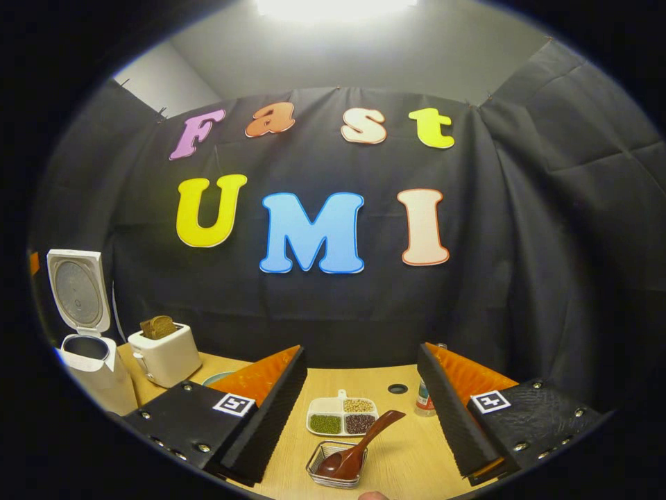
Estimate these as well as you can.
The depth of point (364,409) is 36.7 cm.
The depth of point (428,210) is 70.1 cm.
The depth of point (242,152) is 76.8 cm.
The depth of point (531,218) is 51.1 cm.
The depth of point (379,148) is 75.0 cm.
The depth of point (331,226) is 71.1 cm.
